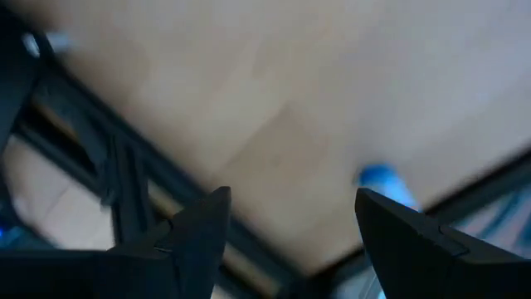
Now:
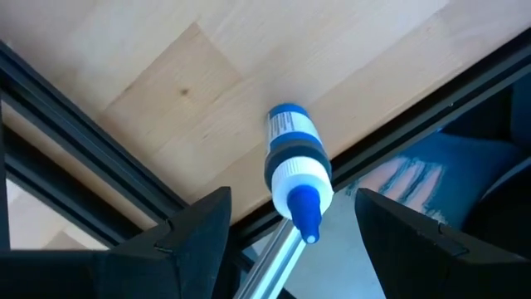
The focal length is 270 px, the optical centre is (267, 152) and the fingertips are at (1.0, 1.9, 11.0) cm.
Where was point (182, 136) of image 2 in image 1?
[276, 195]
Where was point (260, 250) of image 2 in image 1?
[356, 295]
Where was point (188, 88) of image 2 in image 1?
[282, 155]
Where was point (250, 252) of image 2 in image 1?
[342, 297]
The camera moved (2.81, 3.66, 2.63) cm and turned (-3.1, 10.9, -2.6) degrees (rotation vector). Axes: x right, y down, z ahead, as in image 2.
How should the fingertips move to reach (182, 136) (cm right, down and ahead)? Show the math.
Same point in image 1: (276, 195)
Lens distortion: small
Corrected for the turn = (276, 195) rotated by (3.1, -10.9, 2.6) degrees = (223, 180)
Shift in y = 180 − 136 = 44 px
Pixels from centre = 180 − 152 = 28 px
Depth = (focal length × move down − pixels from centre × move ahead) / shift = (270 × 3.66 − 28 × 2.63) / 44 = (988.2 − 73.64) / 44 = 914.56 / 44 = 20.8 cm
Right of the camera = (x − centre x) × depth / focal length = (182 − 267) × 20.8 / 270 = -6.5 cm
Down from the camera = (y − centre y) × depth / focal length = (136 − 152) × 20.8 / 270 = -1.2 cm
From the fingertips = (right, down, depth) − fingertips = (-6.5, -1.2, 20.8) − (1.0, 1.9, 11.0) = (-7.5, -3.1, 9.8) cm
Between the fingers? no
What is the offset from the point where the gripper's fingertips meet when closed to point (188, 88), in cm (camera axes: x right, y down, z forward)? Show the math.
Same point in image 1: (282, 155)
Lens distortion: small
Corrected for the turn = (282, 155) rotated by (3.1, -10.9, 2.6) degrees = (231, 140)
Shift in y = 140 − 88 = 52 px
Pixels from centre = 140 − 152 = -12 px
Depth = (focal length × move down − pixels from centre × move ahead) / shift = (270 × 3.66 − (-12) × 2.63) / 52 = (988.2 − (-31.56)) / 52 = 1019.76 / 52 = 19.6 cm
Right of the camera = (x − centre x) × depth / focal length = (188 − 267) × 19.6 / 270 = -5.7 cm
Down from the camera = (y − centre y) × depth / focal length = (88 − 152) × 19.6 / 270 = -4.6 cm
From the fingertips = (right, down, depth) − fingertips = (-5.7, -4.6, 19.6) − (1.0, 1.9, 11.0) = (-6.7, -6.5, 8.6) cm
Between the fingers? no
